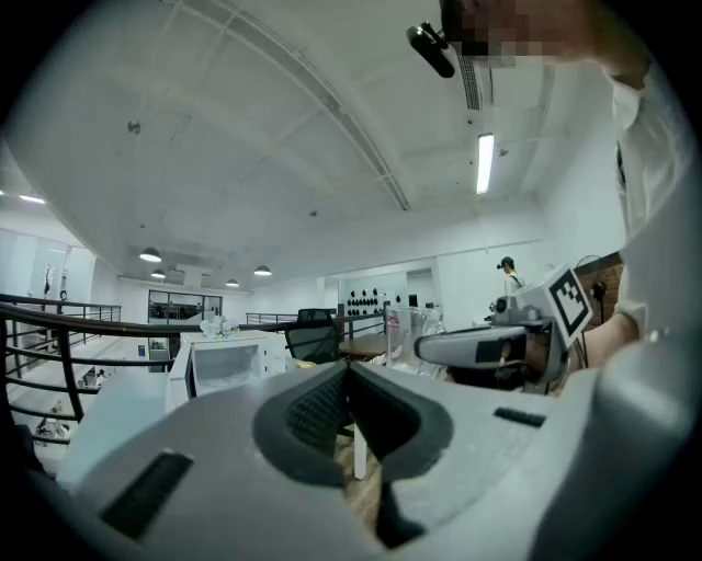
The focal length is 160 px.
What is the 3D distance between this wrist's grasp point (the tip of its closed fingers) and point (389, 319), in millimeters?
93

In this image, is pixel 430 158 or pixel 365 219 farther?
pixel 365 219

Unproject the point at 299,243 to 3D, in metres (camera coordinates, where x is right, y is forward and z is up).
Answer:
(-1.674, 5.299, 1.201)

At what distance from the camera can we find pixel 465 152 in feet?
6.588

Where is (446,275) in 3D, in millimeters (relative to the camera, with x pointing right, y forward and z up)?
(2111, 3306, 91)

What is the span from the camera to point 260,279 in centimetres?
595.1

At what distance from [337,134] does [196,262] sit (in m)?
6.199

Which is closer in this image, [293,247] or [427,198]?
[427,198]

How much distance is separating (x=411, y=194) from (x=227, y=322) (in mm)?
3871

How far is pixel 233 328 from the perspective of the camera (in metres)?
0.609

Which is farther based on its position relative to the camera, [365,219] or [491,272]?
[365,219]

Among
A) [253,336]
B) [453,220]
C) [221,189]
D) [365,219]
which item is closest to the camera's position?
[253,336]

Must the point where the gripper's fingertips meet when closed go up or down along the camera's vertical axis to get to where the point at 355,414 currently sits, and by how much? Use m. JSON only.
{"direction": "down", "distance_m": 0.034}

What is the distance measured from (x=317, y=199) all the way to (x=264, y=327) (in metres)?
3.160

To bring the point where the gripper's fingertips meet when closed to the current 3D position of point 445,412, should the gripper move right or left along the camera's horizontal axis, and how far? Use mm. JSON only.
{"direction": "right", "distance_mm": 25}

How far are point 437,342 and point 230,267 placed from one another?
740.6 cm

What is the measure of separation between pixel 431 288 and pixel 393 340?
5548mm

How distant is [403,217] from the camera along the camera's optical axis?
3.836m

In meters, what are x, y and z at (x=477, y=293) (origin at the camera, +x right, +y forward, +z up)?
(2.660, 2.946, -0.280)

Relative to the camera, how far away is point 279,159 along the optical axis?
2320 millimetres

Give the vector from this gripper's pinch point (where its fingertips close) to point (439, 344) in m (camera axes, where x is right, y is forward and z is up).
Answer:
(0.073, 0.024, -0.006)

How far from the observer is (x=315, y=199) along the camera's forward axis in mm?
3515

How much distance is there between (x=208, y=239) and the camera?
4299mm

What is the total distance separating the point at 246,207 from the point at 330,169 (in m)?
2.260

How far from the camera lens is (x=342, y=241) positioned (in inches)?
180.33

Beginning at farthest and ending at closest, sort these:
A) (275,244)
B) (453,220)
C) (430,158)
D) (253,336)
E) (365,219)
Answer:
(275,244) > (365,219) > (453,220) > (430,158) > (253,336)

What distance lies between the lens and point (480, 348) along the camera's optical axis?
0.372 feet
